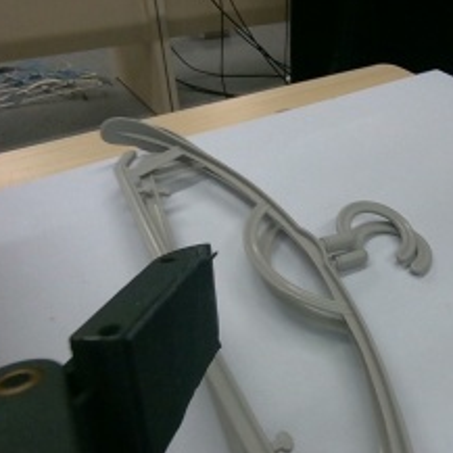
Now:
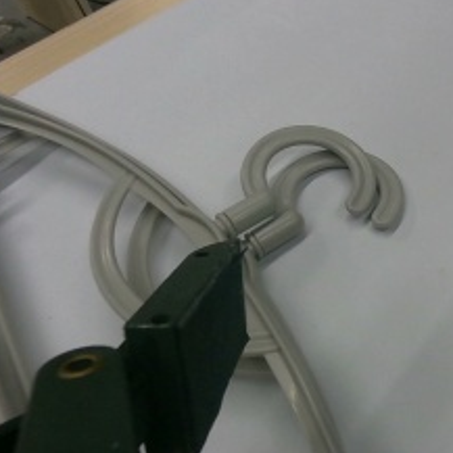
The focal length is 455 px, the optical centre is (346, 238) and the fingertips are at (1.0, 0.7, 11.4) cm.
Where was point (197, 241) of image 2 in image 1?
[307, 250]
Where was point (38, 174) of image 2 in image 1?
[194, 190]
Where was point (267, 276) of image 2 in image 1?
[343, 282]
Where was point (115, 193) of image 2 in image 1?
[257, 213]
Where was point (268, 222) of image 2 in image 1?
[345, 252]
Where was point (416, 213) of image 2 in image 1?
[439, 269]
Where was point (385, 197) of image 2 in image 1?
[420, 255]
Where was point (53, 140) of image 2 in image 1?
[214, 172]
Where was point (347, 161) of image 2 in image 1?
[399, 230]
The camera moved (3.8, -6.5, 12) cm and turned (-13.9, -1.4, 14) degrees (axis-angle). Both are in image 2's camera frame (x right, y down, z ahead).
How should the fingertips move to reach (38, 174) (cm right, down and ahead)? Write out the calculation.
Same point in image 1: (194, 190)
Lens distortion: small
Without the rotation = (194, 190) rotated by (13.9, 1.4, -14) degrees = (178, 115)
Parallax in x = 178 - 38 = 140 px
Pixels from centre = 178 - 346 = -168 px
Depth = (focal length * move right - pixels from centre * move ahead) / parallax = (455 * 3.8 - (-168) * 12) / 140 = (1729 - (-2016)) / 140 = 3745 / 140 = 26.8 cm
Right of the camera ≈ -18.4 cm
Down from the camera ≈ -3.8 cm
From the fingertips = (right, down, depth) - fingertips = (-18.4, -3.8, 26.8) - (1.0, 0.7, 11.4) = (-19.4, -4.5, 15.4) cm
Would closing now pinch that exact spot? no
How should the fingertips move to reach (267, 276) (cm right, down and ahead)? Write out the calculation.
Same point in image 1: (343, 282)
Lens distortion: small
Without the rotation = (343, 282) rotated by (13.9, 1.4, -14) degrees = (351, 170)
Parallax in y = 170 - 276 = -106 px
Pixels from centre = 170 - 238 = -68 px
Depth = (focal length * move down - pixels from centre * move ahead) / parallax = (455 * (-6.5) - (-68) * 12) / (-106) = (-2957.5 - (-816)) / (-106) = -2141.5 / (-106) = 20.2 cm
Right of the camera = (x - centre x) * depth / focal length = (267 - 346) * 20.2 / 455 = -3.5 cm
Down from the camera = (y - centre y) * depth / focal length = (276 - 238) * 20.2 / 455 = 1.7 cm
From the fingertips = (right, down, depth) - fingertips = (-3.5, 1.7, 20.2) - (1.0, 0.7, 11.4) = (-4.5, 1.0, 8.8) cm
Would closing now pinch that exact spot? no
